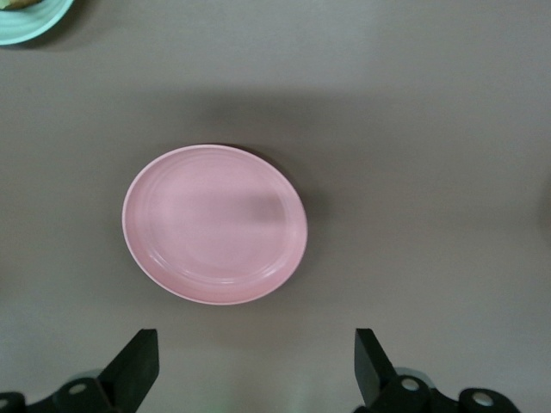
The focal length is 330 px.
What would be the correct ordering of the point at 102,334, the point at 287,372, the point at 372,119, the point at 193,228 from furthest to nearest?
the point at 287,372 → the point at 102,334 → the point at 193,228 → the point at 372,119

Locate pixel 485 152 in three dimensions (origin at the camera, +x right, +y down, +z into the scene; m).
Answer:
(0.219, -0.061, 0.349)

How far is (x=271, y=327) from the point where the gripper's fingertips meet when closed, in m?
0.305

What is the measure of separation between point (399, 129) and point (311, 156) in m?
0.092

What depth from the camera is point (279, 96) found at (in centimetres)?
32.2

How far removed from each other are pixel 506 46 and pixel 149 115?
344mm

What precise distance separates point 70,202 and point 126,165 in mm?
83

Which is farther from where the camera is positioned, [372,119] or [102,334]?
[102,334]

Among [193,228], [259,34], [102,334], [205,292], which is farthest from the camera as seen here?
[102,334]

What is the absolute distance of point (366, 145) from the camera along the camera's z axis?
34.5 centimetres

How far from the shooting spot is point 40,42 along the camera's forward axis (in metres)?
0.297

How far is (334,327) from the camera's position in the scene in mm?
455

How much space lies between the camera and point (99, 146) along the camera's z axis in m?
0.340

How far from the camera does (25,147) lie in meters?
0.338

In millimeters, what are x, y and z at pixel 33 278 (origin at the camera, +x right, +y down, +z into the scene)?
(-304, 85, 410)

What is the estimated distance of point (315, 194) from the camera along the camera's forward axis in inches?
14.48

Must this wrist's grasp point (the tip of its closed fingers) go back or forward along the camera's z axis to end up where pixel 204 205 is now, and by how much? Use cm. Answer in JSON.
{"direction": "forward", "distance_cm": 20.4}

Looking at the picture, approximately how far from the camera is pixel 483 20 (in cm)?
29.5

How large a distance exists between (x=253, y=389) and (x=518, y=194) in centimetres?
44.7

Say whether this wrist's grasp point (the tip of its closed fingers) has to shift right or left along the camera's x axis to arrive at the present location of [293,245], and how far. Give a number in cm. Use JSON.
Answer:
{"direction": "right", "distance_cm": 2.7}

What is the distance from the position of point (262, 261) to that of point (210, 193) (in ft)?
0.335

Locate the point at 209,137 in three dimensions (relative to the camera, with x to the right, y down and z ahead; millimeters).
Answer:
(-70, -74, 339)

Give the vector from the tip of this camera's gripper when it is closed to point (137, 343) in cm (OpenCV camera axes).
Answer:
(-4.6, -0.8, -3.1)

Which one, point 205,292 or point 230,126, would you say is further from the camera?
point 205,292

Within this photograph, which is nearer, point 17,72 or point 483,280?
point 17,72

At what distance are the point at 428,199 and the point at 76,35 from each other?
0.385 m

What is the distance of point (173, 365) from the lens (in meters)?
0.483
